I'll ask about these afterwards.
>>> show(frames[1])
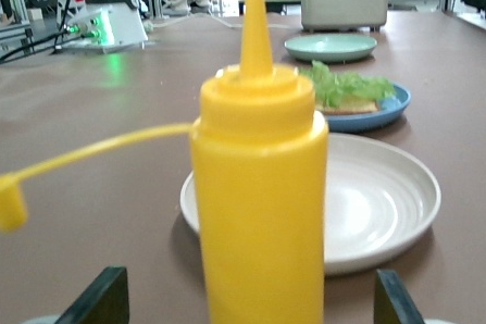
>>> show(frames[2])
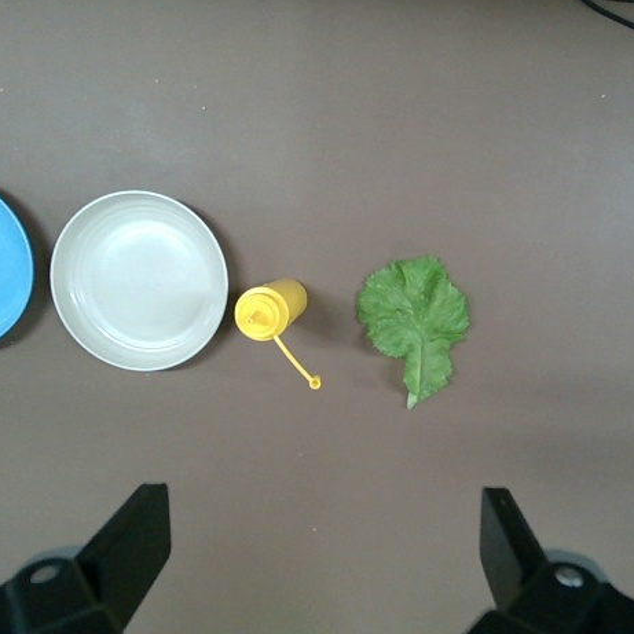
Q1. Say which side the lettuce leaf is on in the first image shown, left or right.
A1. right

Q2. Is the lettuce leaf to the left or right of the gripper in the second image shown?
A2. right

